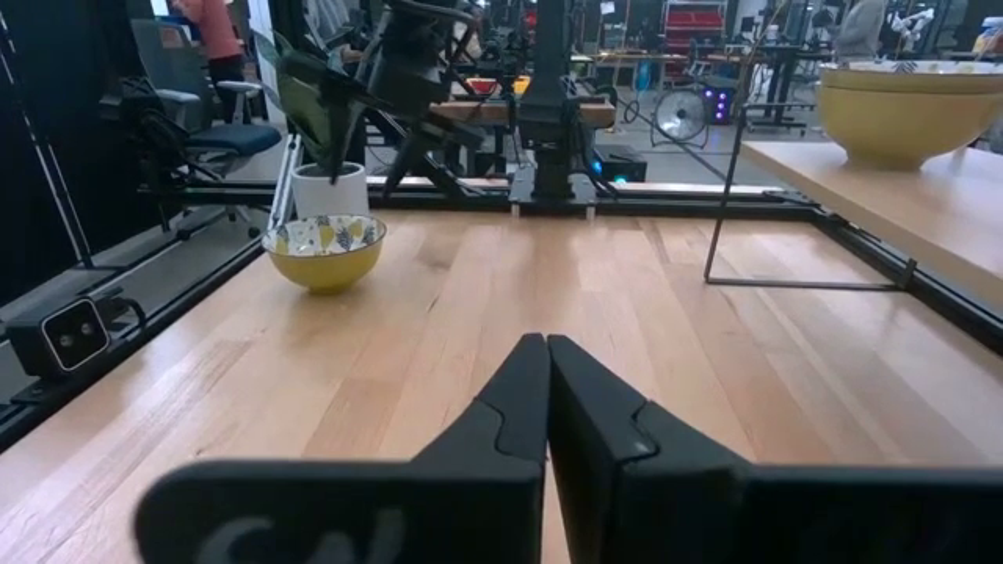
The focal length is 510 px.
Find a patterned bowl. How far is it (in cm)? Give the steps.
Position in the image: (322, 263)
Endpoints: (270, 253), (378, 253)
Size in pixels = 378 - 270 = 108 px
Actual size ≈ 10.5 cm
Distance from the camera = focal length × actual size / size in pixels = 510 × 10.5 / 108 = 49.6 cm
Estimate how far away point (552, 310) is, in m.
0.512
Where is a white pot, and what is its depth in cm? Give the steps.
Position in the image: (322, 198)
Endpoints: (293, 191), (365, 188)
Size in pixels = √((365 - 293)² + (191 - 188)²) = 72 px
Actual size ≈ 9.1 cm
Distance from the camera = focal length × actual size / size in pixels = 510 × 9.1 / 72 = 64.5 cm
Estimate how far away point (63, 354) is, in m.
0.394
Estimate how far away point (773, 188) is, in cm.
79.5
